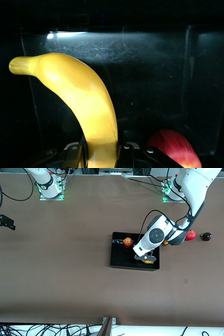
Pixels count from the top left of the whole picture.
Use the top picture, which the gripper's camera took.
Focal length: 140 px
Of the spot at pixel (64, 95) and the apple near (175, 148), the one farther from the camera is the apple near (175, 148).
For the spot at pixel (109, 109) versus the scuffed black floor near (150, 87), the deeper object is the scuffed black floor near (150, 87).
The distance from the camera to the spot at pixel (215, 151) is 24.0 cm.
The range from the camera to the spot at pixel (55, 108) is 20.6 cm.
Relative to the camera, the banana near (84, 105) sits at a depth of 11.3 cm.
